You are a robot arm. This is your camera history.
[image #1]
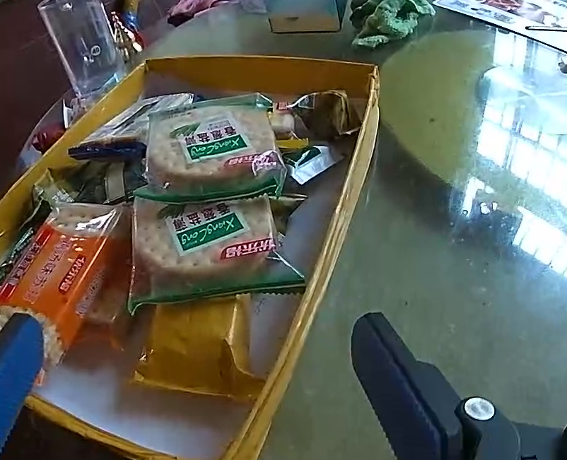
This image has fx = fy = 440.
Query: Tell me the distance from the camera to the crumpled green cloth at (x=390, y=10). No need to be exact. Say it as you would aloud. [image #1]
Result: four hundred thirty-eight millimetres
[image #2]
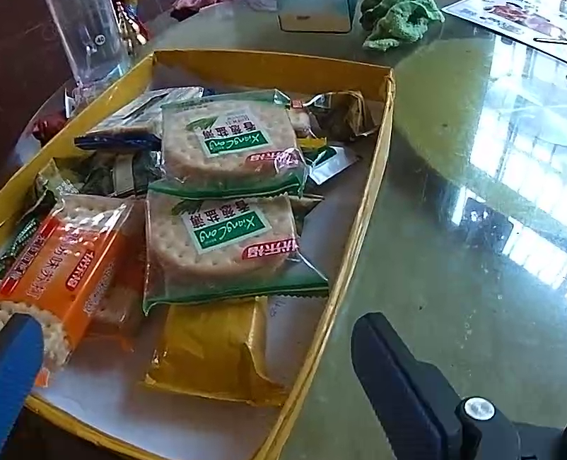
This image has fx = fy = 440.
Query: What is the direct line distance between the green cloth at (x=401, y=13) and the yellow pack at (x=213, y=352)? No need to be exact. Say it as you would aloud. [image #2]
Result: four hundred twenty millimetres
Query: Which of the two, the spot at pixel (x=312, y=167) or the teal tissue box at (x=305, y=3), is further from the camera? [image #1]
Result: the teal tissue box at (x=305, y=3)
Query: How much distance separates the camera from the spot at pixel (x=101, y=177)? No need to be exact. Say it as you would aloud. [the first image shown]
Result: two hundred ninety millimetres
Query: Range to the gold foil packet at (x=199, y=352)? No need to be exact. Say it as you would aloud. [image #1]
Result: one hundred ninety-five millimetres
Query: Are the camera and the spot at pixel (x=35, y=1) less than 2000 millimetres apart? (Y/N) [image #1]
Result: Y
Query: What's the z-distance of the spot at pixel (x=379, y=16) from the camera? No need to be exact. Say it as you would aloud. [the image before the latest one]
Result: four hundred thirty-seven millimetres
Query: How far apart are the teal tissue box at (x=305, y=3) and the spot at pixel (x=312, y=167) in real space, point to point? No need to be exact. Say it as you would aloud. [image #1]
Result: two hundred seventy-nine millimetres
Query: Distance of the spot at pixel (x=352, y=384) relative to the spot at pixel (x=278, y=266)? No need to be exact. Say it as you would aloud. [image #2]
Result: eighty-eight millimetres
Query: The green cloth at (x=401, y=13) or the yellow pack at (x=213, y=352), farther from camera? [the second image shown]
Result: the green cloth
